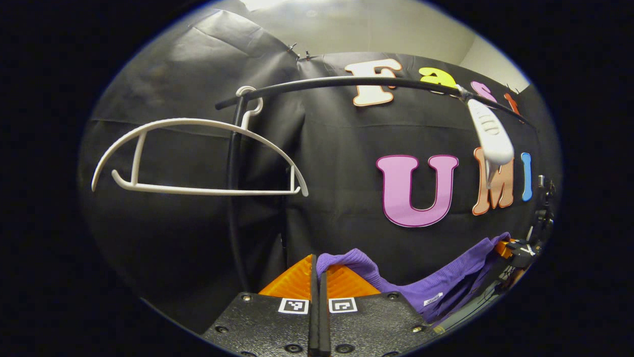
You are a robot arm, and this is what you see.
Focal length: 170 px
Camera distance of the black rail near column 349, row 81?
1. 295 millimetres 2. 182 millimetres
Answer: 2
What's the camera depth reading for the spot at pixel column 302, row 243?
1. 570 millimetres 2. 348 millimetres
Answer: 1
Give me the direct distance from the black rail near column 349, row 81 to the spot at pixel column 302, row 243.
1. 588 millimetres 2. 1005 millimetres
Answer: 1
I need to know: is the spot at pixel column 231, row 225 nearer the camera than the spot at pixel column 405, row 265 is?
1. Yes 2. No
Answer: 1
